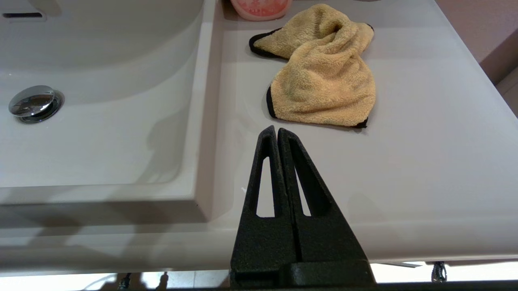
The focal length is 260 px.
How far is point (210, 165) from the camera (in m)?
0.269
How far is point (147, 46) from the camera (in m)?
0.424
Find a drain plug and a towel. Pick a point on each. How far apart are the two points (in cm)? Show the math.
Drain plug: at (35, 104), depth ≈ 40.5 cm
Towel: at (321, 93), depth ≈ 30.1 cm
Difference in the image plane ≈ 42.3 cm
Depth difference = 40.5 − 30.1 = 10.4 cm
Total distance = √(difference in the image plane² + depth difference²) = √(42.3² + 10.4²) = 43.6 cm
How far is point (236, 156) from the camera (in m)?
0.294
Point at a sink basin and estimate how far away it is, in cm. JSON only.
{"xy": [117, 51], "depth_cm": 42.7}
